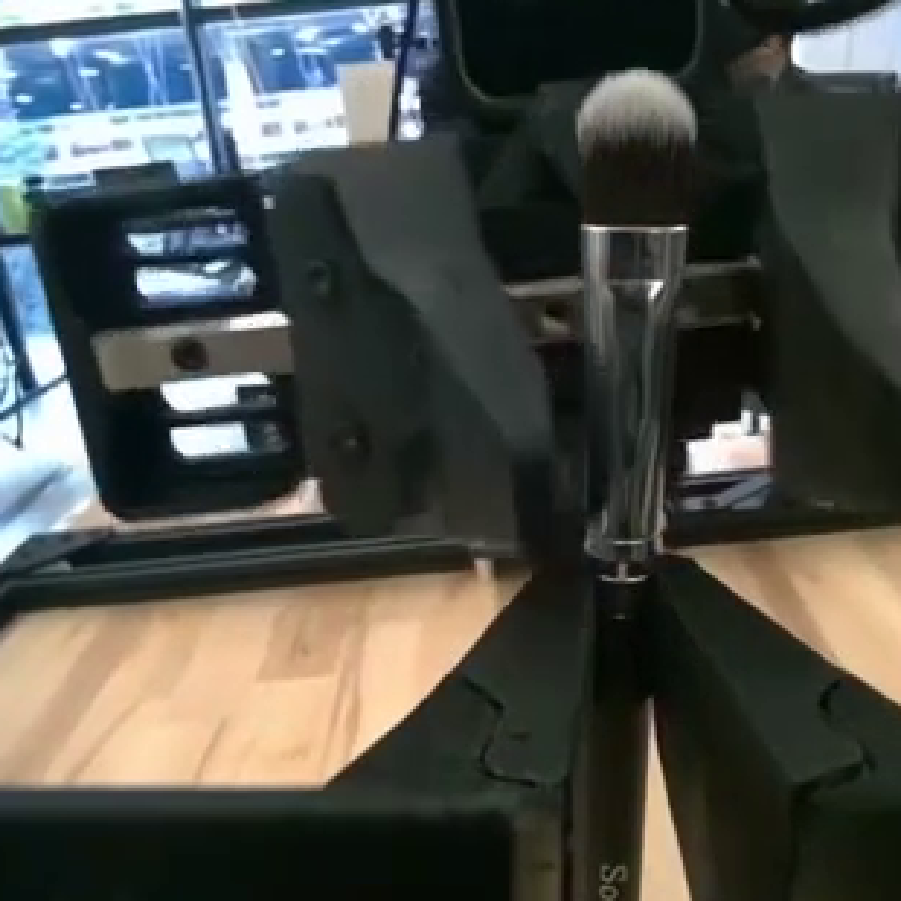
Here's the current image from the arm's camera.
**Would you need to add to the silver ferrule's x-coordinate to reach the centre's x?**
no

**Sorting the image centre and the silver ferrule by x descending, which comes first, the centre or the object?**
the object

